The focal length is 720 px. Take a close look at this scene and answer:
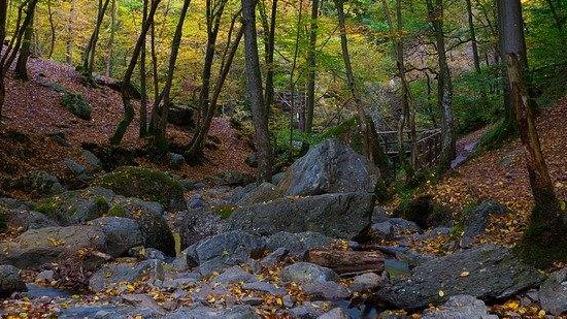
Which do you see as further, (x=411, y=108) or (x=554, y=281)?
(x=411, y=108)

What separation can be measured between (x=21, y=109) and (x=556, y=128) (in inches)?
510

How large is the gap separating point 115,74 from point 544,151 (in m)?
23.4

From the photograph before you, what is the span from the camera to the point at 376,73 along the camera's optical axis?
2653 cm

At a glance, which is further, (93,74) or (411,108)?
(93,74)

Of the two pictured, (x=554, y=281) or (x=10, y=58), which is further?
(x=10, y=58)

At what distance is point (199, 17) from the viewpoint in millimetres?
24296

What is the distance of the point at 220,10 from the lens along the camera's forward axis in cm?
2031

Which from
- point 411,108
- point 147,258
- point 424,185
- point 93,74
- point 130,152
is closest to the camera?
point 147,258

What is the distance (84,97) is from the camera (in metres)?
22.2

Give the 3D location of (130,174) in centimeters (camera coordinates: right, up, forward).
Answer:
(-303, -29, 1422)

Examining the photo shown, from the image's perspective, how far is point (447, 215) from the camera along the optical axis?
11589 mm

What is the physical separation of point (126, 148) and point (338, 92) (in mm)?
11658

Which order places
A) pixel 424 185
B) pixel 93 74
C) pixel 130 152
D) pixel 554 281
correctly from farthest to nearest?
pixel 93 74, pixel 130 152, pixel 424 185, pixel 554 281

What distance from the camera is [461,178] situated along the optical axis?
1372 cm

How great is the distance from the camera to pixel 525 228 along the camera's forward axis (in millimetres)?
8513

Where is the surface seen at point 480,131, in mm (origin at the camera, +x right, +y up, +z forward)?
(5796, 859, 21561)

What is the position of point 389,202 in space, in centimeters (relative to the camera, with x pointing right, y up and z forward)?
(194, -77, 1358)

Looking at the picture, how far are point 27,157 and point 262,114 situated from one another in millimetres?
5700

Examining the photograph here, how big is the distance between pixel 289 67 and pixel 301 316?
2098 cm

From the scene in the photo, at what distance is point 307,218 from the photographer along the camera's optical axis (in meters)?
10.5

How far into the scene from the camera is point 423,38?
21.8 m

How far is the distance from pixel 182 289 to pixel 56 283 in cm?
161
